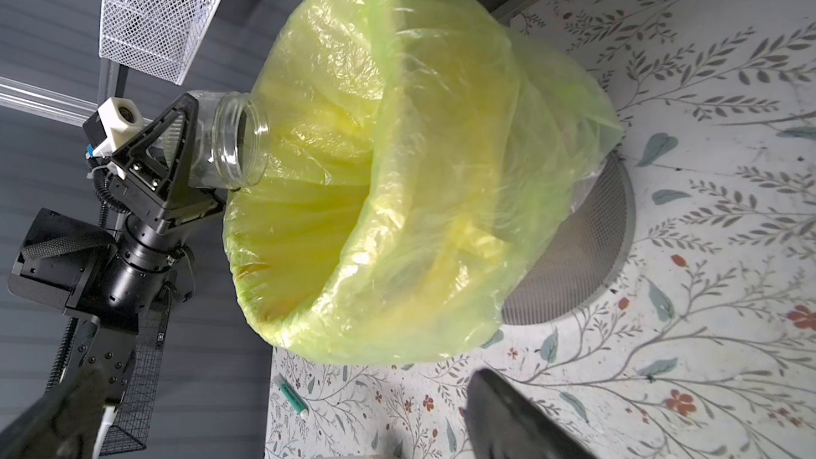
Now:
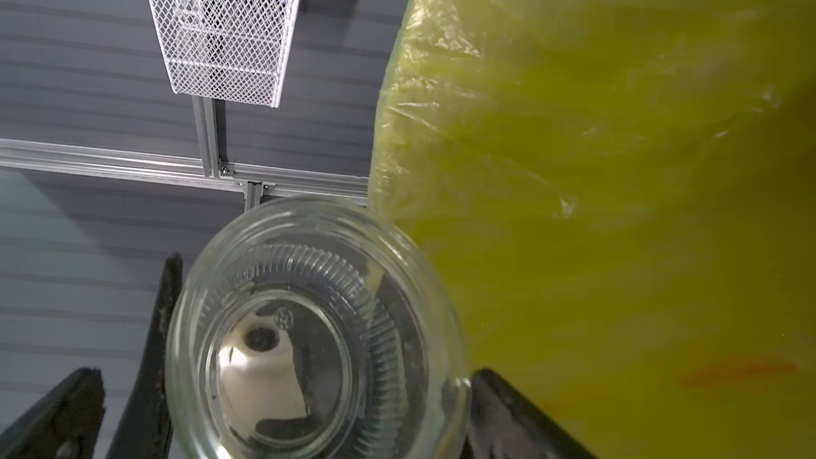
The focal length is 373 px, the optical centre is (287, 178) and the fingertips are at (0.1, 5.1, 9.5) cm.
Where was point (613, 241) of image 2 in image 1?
[342, 198]
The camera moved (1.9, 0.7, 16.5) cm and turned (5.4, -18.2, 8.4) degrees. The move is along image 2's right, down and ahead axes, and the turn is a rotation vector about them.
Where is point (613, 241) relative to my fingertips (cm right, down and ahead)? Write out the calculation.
In image 1: (342, 198)
Lens distortion: small
Without the rotation = (342, 198) rotated by (-5.4, 18.2, -8.4) degrees = (480, 219)
Shift in x = 480 - 613 = -133 px
Pixels from centre = 480 - 287 = 193 px
Depth = (focal length * move right - pixels from centre * move ahead) / shift = (373 * 1.9 - 193 * 16.5) / (-133) = (708.7 - 3184.5) / (-133) = -2475.8 / (-133) = 18.6 cm
Right of the camera ~ 16.4 cm
Down from the camera ~ 3.0 cm
From the fingertips = (right, down, depth) - fingertips = (16.4, 3.0, 18.6) - (0.1, 5.1, 9.5) = (16.3, -2.1, 9.1) cm
Is that point where the fingertips would close? no
